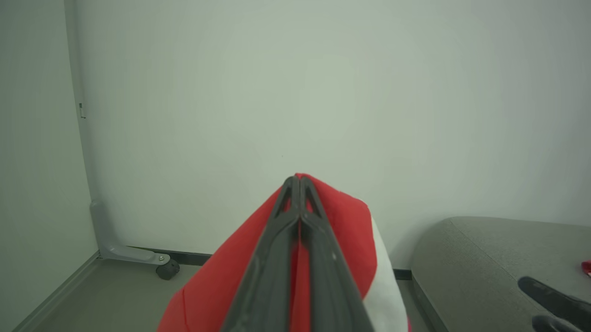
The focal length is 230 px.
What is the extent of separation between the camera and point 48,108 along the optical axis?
45.2 centimetres

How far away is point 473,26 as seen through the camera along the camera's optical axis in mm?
518

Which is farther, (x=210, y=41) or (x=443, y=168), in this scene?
(x=443, y=168)

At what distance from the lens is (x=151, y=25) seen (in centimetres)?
50.0

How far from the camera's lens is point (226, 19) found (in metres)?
0.504

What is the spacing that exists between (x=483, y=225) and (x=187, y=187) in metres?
0.854

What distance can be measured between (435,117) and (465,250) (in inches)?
14.24

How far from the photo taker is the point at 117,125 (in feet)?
1.895

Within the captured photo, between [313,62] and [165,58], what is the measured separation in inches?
14.06

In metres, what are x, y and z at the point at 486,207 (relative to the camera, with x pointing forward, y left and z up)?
(0.735, -0.640, -0.105)

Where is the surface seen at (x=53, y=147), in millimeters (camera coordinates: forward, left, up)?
(479, 550, 65)

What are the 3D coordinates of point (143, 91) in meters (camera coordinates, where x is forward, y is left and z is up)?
(0.553, 0.385, 0.213)

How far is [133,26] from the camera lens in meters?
0.497

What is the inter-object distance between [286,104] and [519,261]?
66.0 cm

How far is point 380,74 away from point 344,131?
167mm

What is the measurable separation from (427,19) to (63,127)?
0.892m

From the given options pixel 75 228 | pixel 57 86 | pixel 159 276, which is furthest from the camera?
pixel 159 276

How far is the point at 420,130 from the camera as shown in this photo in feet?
2.054

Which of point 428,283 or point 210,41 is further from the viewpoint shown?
point 428,283

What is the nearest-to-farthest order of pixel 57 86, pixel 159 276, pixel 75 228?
1. pixel 57 86
2. pixel 75 228
3. pixel 159 276

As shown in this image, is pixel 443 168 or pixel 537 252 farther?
pixel 443 168

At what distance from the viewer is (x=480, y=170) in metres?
0.681

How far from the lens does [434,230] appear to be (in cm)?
68.8
